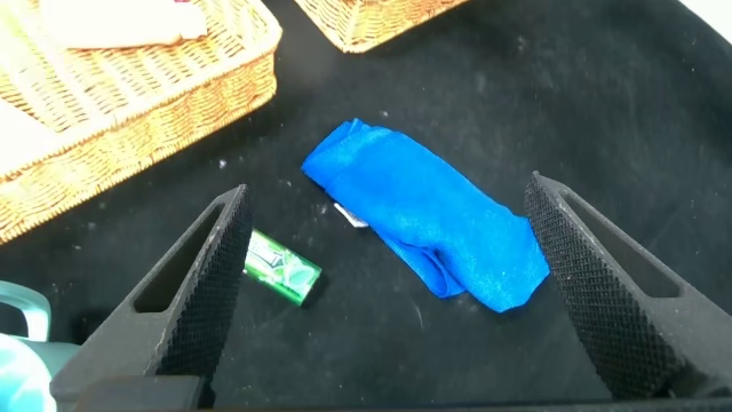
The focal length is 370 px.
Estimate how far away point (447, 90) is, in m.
0.39
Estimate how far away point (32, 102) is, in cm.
28.5
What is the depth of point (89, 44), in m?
0.30
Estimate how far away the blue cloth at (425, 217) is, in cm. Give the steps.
Actual span: about 19.8 cm
Edge pixels: (320, 144), (532, 292)
Apparent span = sqrt((532 - 320)^2 + (292 - 144)^2) = 259 px
Depth = focal length * actual span / apparent span = 370 * 19.8 / 259 = 28.3 cm
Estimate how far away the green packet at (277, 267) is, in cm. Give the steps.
Actual span: about 2.8 cm
Edge pixels: (268, 284), (288, 249)
Apparent span = sqrt((288 - 268)^2 + (284 - 249)^2) = 40 px
Depth = focal length * actual span / apparent span = 370 * 2.8 / 40 = 25.9 cm
